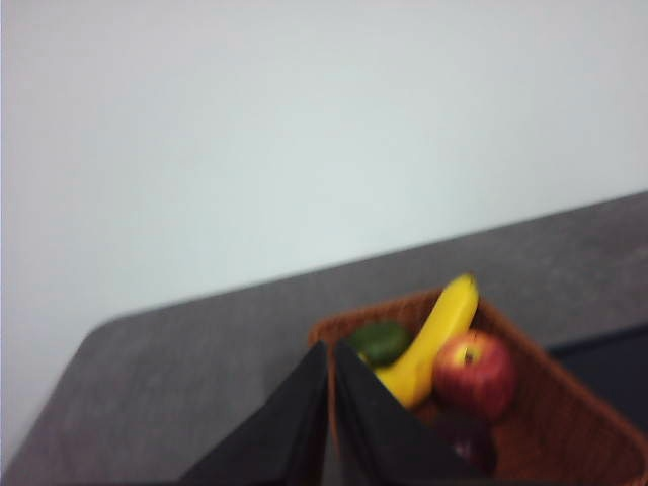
Which one is less deep in the scene, pixel 192,342 or pixel 602,200?
1: pixel 602,200
2: pixel 192,342
2

Which of the two, pixel 480,199 or pixel 197,28, is further from the camera?
1: pixel 480,199
2: pixel 197,28
1

How far apart, point to point, are pixel 372,287 and pixel 602,200?
1: 99.5 centimeters
2: 49.7 centimeters
3: 199.0 centimeters
4: 24.8 centimeters
2

What distance is pixel 566,74 from the camera at?
1: 121.6 centimeters
2: 75.9 centimeters
2

Depth reading at pixel 165,320?
1: 98.5 centimeters
2: 69.9 centimeters
2

